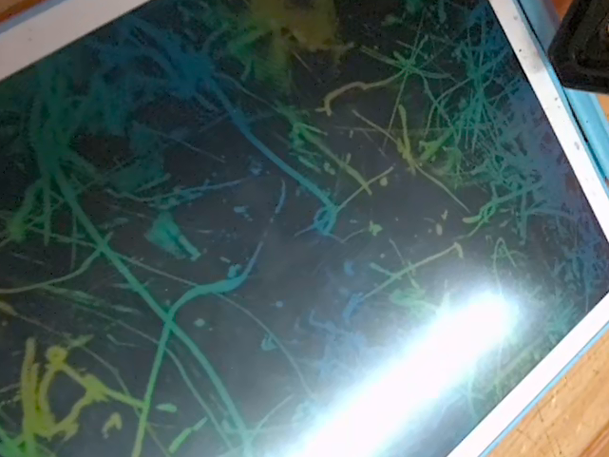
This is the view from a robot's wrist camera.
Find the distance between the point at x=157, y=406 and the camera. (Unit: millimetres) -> I'd estimate 204 millimetres.
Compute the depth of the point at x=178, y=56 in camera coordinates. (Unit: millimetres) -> About 198 millimetres from the camera.
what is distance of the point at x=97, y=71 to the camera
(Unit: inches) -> About 7.6 inches.
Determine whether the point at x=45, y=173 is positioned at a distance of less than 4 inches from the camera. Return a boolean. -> False
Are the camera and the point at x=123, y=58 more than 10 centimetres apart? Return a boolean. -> True
